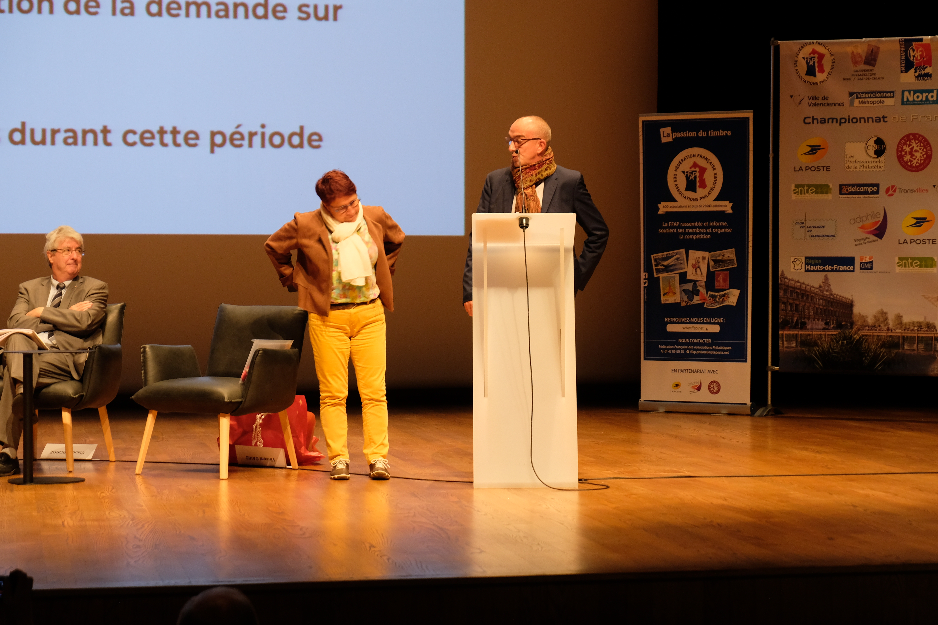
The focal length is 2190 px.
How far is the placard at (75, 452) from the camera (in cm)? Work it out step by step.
Endpoints: (41, 452), (95, 452)
Physical size ≈ 28.4 cm
Size in the image = 95 − 41 = 54 px
Depth = focal length × physical size / size in the image = 2190 × 28.4 / 54 = 1151.8 cm
